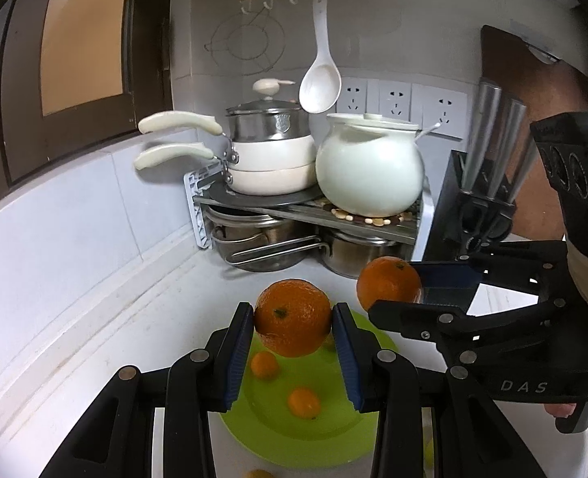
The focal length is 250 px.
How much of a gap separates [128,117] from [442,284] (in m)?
0.518

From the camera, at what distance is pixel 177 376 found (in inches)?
2.53

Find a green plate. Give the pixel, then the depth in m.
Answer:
(328, 436), 0.191 m

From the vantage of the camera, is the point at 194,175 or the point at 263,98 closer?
the point at 263,98

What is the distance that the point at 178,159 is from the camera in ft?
1.351

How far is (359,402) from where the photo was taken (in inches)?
2.53

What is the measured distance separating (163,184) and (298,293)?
38.6 centimetres

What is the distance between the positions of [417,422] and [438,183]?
489 millimetres

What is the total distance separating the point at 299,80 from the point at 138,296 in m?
0.483

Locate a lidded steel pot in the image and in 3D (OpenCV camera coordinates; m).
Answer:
[266,121], at (-0.041, -0.178, 0.349)

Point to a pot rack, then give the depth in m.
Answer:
(307,209), 0.359 m

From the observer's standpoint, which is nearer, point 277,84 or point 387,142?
point 387,142

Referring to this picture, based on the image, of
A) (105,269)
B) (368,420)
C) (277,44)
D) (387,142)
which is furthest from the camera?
(277,44)

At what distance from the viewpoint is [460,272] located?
5.24 inches

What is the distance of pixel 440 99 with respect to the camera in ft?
1.135

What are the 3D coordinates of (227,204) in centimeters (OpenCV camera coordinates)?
(-10.5, -5.5, 38.4)

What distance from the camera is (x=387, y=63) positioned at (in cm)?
35.7

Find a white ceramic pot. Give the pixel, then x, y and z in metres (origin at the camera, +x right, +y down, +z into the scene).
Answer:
(371,169), at (0.090, -0.082, 0.276)

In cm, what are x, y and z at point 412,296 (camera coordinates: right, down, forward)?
(6.9, 3.3, 13.2)

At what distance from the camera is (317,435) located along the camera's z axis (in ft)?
0.639

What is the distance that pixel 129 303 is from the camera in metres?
0.355

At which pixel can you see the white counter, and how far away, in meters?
(91, 335), 0.283 meters
